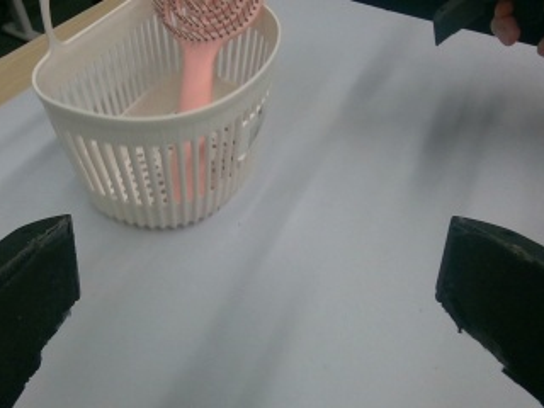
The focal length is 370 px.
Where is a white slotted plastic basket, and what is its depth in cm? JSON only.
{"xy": [106, 77], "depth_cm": 26.7}
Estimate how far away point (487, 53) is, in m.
0.414
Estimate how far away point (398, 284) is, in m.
0.235
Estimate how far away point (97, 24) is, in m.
0.238
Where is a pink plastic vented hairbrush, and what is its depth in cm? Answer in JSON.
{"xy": [203, 21], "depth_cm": 23.5}
